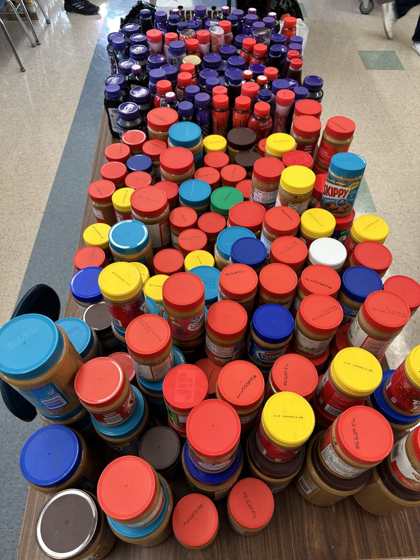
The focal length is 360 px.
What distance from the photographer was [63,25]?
3.58 m

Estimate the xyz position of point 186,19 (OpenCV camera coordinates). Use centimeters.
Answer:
(-13, -146, 202)

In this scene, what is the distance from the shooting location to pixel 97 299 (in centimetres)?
98

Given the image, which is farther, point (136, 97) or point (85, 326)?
point (136, 97)

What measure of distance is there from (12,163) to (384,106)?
9.15 ft

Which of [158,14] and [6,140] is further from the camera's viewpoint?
[6,140]

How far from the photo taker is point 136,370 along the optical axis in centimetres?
81

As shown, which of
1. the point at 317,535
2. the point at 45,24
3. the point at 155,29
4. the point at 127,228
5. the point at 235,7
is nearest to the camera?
the point at 317,535

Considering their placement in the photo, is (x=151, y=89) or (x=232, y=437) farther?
(x=151, y=89)

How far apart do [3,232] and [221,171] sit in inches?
59.3

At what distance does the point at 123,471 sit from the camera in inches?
24.6

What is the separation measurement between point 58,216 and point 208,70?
3.95 ft

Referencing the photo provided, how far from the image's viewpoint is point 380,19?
3.71 m

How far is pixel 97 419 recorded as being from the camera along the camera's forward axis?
2.41 feet

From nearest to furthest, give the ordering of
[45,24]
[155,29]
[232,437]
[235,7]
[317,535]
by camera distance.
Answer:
[232,437], [317,535], [155,29], [235,7], [45,24]

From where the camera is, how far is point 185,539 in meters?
0.69

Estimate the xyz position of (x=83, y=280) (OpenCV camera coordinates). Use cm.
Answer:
(-35, 0, 99)

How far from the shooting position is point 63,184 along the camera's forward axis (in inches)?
91.4

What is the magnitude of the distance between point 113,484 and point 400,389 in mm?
569

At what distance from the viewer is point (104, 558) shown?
2.39 feet

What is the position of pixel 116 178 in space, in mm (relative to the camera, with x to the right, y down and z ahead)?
(-307, -334, 1191)

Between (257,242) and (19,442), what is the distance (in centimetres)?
126

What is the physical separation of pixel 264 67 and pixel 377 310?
129 centimetres
